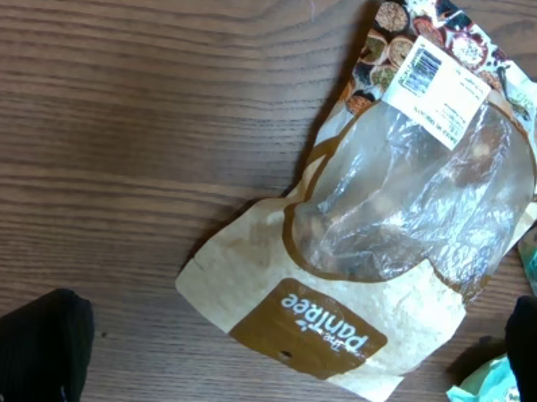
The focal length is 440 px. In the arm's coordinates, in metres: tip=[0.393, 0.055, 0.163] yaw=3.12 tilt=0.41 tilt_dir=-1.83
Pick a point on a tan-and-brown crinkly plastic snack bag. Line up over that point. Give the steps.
Tan-and-brown crinkly plastic snack bag: at (337, 278)
Going straight down, the gripper lands at: (266, 206)
Gap right in the picture ~ 0.036 m
Gap up in the picture ~ -0.033 m
Picture right, in the arm's axes = (cos(yaw), sin(yaw)) = (cos(3.12), sin(3.12)) = (-1.000, 0.022)
Picture up, in the arm's axes = (-sin(yaw), cos(yaw)) = (-0.022, -1.000)
Move = gap right * picture right + gap up * picture up = 0.036 * (-1.000, 0.022) + (-0.033) * (-0.022, -1.000) = (-0.035, 0.034) m
Goal = tip + move = (0.393, 0.055) + (-0.035, 0.034) = (0.358, 0.089) m
Distance to move = sqrt((-0.035)**2 + 0.034**2) = 0.049 m
Already lined up (within 0.02 m)? 0.049 >= 0.02, so no
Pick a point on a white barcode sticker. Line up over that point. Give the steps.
White barcode sticker: at (436, 92)
Going straight down, the gripper lands at: (266, 206)
Gap right in the picture ~ 0.084 m
Gap up in the picture ~ 0.062 m
Picture right, in the arm's axes = (cos(yaw), sin(yaw)) = (cos(3.12), sin(3.12)) = (-1.000, 0.022)
Picture up, in the arm's axes = (-sin(yaw), cos(yaw)) = (-0.022, -1.000)
Move = gap right * picture right + gap up * picture up = 0.084 * (-1.000, 0.022) + 0.062 * (-0.022, -1.000) = (-0.085, -0.060) m
Goal = tip + move = (0.393, 0.055) + (-0.085, -0.060) = (0.308, -0.005) m
Distance to move = sqrt((-0.085)**2 + (-0.060)**2) = 0.104 m
Already lined up (within 0.02 m)? 0.104 >= 0.02, so no
